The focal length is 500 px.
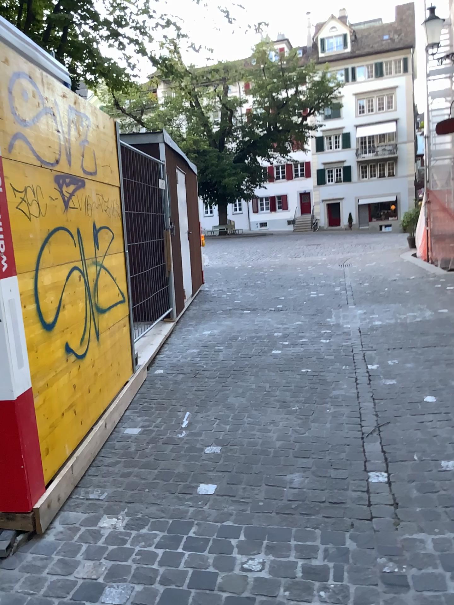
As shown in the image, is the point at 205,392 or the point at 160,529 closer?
the point at 160,529

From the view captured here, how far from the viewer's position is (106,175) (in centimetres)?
352

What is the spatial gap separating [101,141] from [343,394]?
2.49 meters

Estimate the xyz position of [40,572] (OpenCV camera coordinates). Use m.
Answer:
(-0.71, 1.05, 1.91)

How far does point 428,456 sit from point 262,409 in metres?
1.16

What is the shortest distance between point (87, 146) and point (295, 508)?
7.99ft

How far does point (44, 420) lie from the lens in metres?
2.39

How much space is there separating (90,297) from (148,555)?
1.59 metres

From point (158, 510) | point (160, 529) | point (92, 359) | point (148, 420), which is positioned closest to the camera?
point (160, 529)

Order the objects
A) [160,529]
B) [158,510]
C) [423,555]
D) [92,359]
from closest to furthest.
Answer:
[423,555]
[160,529]
[158,510]
[92,359]

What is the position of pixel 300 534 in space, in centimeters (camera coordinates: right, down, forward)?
(31, 101, 212)

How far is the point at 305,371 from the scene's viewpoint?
166 inches

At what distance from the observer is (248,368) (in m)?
4.34

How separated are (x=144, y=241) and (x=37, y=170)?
234 centimetres

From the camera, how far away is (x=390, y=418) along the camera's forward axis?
10.6ft

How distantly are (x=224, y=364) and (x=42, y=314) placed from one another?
91.6 inches

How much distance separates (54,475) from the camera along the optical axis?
2.40 m

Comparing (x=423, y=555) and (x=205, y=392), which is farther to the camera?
(x=205, y=392)

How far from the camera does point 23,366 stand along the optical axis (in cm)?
214

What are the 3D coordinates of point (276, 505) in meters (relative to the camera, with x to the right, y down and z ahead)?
(0.24, 1.00, 2.38)

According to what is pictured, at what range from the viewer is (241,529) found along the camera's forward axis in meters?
2.18

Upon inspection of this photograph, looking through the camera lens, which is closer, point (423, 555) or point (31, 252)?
point (423, 555)

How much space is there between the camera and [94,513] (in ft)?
7.72
